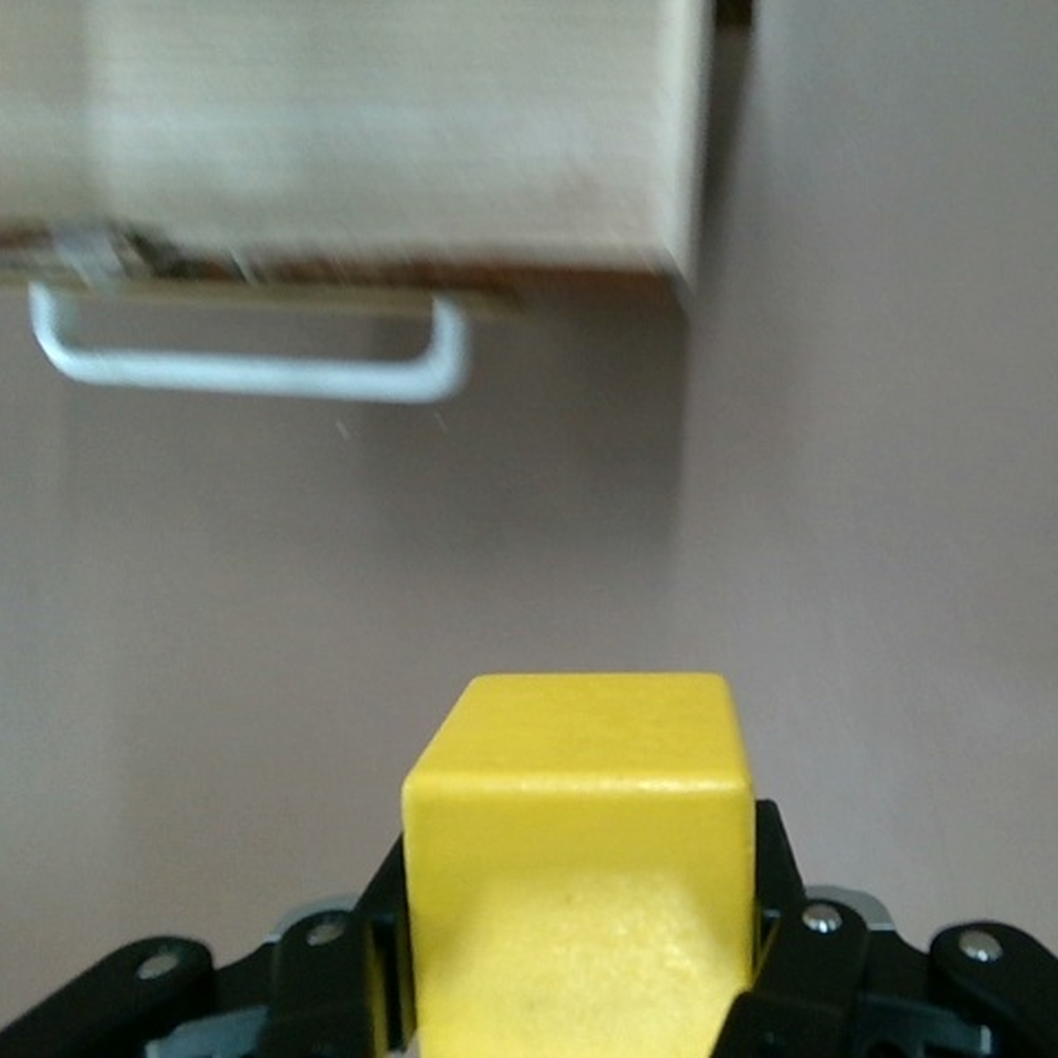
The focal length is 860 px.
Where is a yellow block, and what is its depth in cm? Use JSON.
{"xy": [580, 805], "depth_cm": 12.5}
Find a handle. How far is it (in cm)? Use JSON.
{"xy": [422, 380], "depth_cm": 30.2}
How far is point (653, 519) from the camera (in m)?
0.44
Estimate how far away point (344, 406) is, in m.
0.46
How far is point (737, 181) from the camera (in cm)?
42.4
